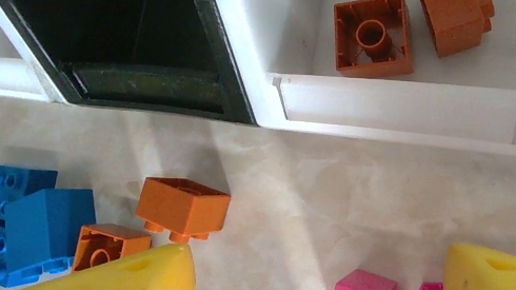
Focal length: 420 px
1. Suppose a toss meant for the orange brick at pixel (184, 207) hit the blue brick at pixel (44, 220) instead. Did it go wide to the left or right of the target, as seen by the camera?
left
2. In which direction, rightward or leftward from the camera, would a sideways sweep of the orange brick at pixel (184, 207) bring it into contact with the blue brick at pixel (44, 220)?
leftward
